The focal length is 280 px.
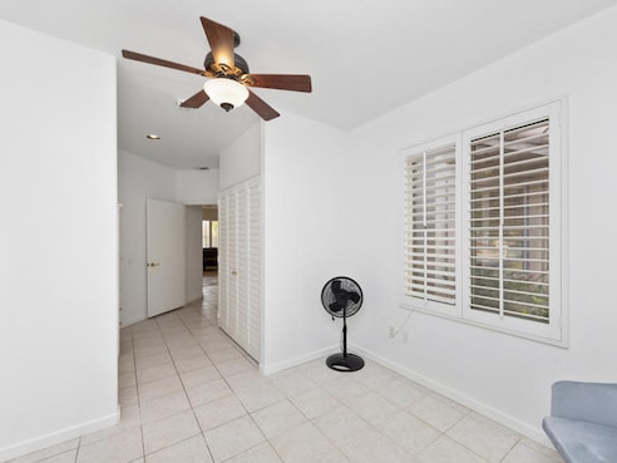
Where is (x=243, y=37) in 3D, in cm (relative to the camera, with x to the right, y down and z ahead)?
(-39, -121, 182)

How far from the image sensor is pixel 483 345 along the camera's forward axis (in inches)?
77.3

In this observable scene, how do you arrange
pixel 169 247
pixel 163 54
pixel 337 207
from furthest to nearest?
pixel 169 247
pixel 337 207
pixel 163 54

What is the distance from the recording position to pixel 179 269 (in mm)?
5122

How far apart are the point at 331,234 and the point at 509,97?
196 centimetres

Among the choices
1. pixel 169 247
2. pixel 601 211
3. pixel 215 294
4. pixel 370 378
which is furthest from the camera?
pixel 215 294

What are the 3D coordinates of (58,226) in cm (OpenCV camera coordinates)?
(-158, -2, 186)

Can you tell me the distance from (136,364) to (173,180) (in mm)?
3249

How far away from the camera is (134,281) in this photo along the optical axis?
4.42m

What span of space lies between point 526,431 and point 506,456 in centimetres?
29

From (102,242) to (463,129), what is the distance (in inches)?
109

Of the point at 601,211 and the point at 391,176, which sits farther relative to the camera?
the point at 391,176

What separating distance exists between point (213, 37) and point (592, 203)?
2236 mm

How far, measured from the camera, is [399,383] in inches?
96.1

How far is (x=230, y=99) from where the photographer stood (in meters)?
1.68

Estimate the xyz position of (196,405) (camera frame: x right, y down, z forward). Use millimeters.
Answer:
(-884, 1398, 2198)

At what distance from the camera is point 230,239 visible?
12.0ft

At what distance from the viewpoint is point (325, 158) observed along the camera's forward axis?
313 cm

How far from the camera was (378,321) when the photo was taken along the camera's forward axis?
2877 mm

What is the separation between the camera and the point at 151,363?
9.76 feet

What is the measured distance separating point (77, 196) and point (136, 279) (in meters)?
2.94

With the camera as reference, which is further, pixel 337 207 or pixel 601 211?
pixel 337 207

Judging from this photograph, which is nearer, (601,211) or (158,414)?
(601,211)
